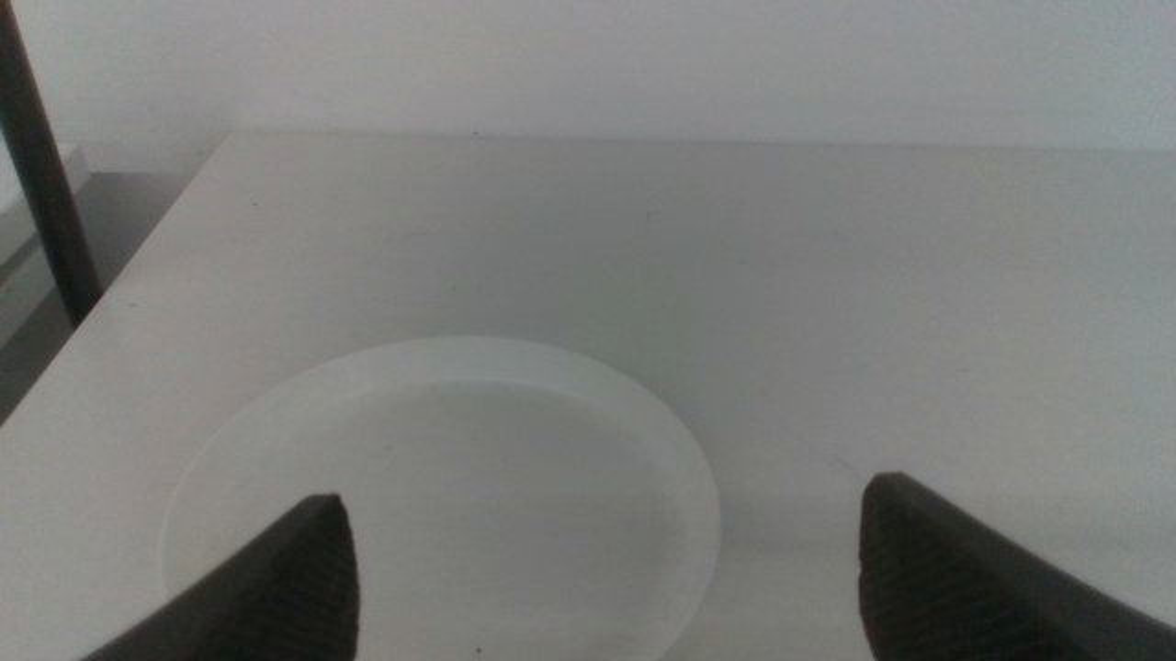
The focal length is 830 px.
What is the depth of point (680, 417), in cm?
37.3
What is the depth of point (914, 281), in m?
0.48
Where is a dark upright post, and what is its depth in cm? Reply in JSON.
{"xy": [45, 175], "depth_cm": 38.4}
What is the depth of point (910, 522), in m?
0.10
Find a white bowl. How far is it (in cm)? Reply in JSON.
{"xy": [441, 496], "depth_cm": 32.3}
